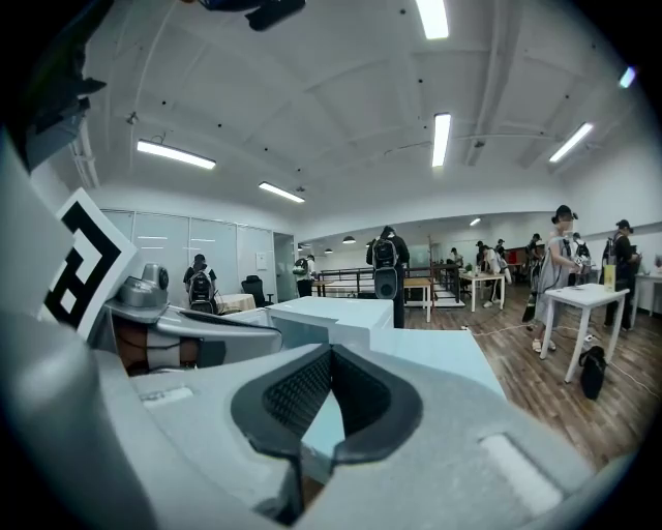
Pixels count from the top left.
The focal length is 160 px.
Give the depth of pixel (253,135) relative to the camera. (Unit: centimeters) A rough figure will do.
Answer:
Around 214 centimetres
Give the depth of pixel (380,129) relative to the camera. (Unit: centimeters) A rough figure will do.
Answer:
Around 227 centimetres
Give the depth of pixel (386,158) relative to the camera. (Unit: centimeters) A rough figure will do.
Answer:
Around 309 centimetres
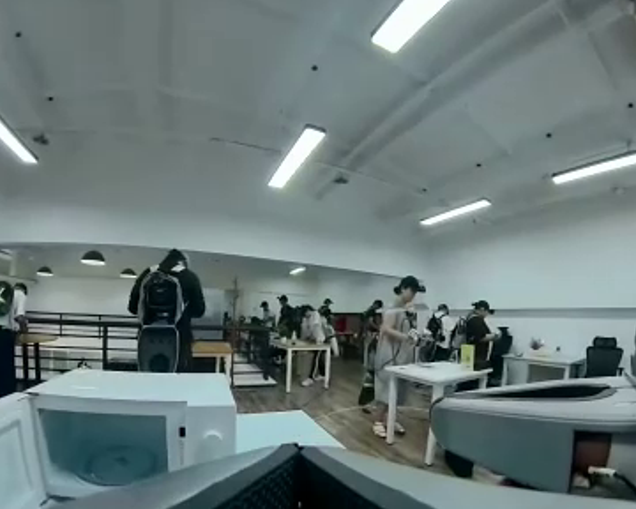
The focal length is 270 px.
Give the depth of pixel (529,341) relative to the camera. (Unit: centimeters) A rough figure will do.
Answer:
Around 368 centimetres
Give the depth of pixel (363,435) relative to the camera. (Unit: centimeters) A rough figure will do.
Answer:
Around 220 centimetres
Give the depth of pixel (253,234) relative to the camera. (Unit: centimeters) A rough figure will do.
Answer:
Around 429 centimetres
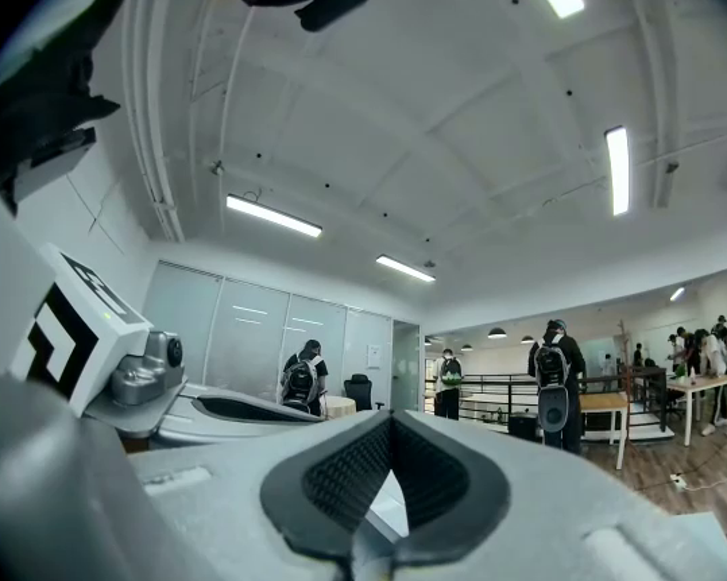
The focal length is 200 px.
Give the depth of pixel (281,293) relative to the camera. (Unit: centimeters) A rough figure will do.
Answer:
Around 325 centimetres
Give the depth of pixel (402,344) relative to the camera. (Unit: centimeters) A rough figure will do.
Answer:
Around 455 centimetres
Give the depth of pixel (484,197) relative to the camera. (Unit: centimeters) A rough figure will do.
Answer:
Around 255 centimetres
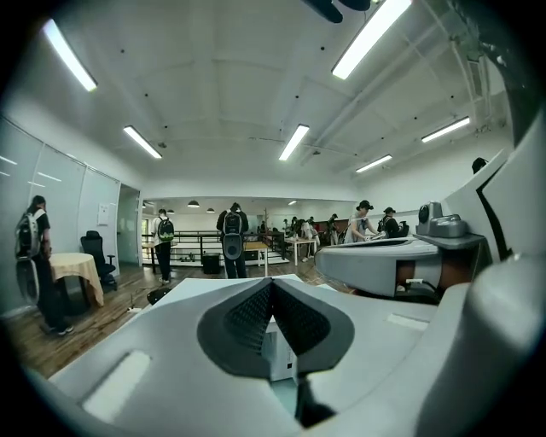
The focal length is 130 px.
Give the depth of pixel (273,222) relative to the camera. (Unit: centimeters) A rough figure will do.
Answer:
Around 571 centimetres
Give the depth of pixel (206,267) relative to the camera. (Unit: centimeters) A rough figure will do.
Answer:
Around 301 centimetres
Give the depth of pixel (195,197) relative to the camera. (Unit: centimeters) A rough figure will do.
Answer:
Around 350 centimetres
